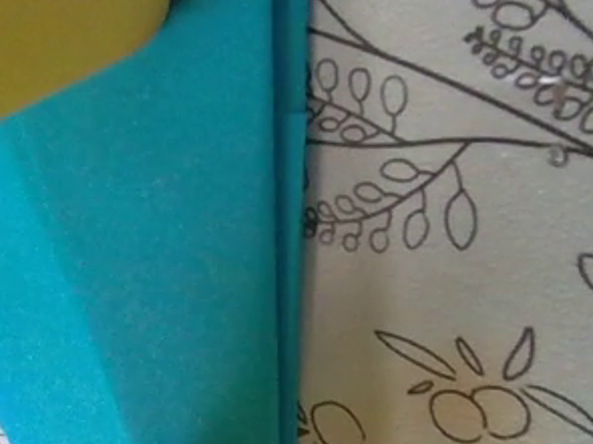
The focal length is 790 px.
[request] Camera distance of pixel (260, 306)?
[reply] ~0.079 m
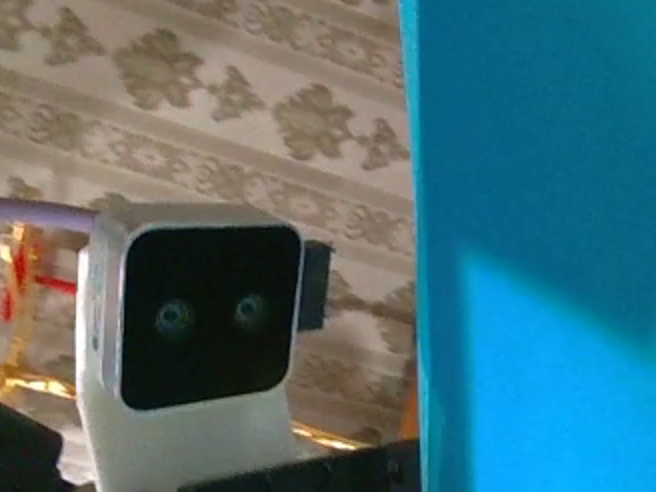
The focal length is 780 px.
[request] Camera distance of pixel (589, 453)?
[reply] ~0.115 m
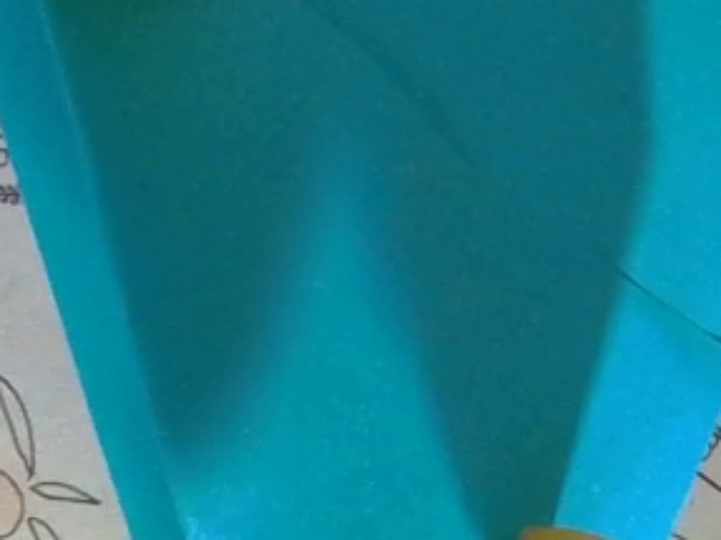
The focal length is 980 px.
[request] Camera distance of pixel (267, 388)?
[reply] ~0.087 m
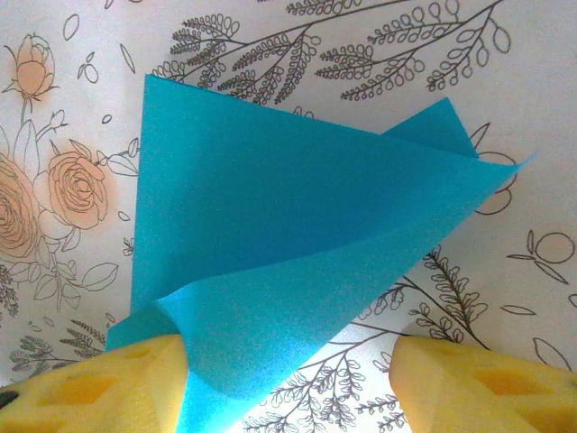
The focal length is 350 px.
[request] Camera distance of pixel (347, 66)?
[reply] ~0.078 m
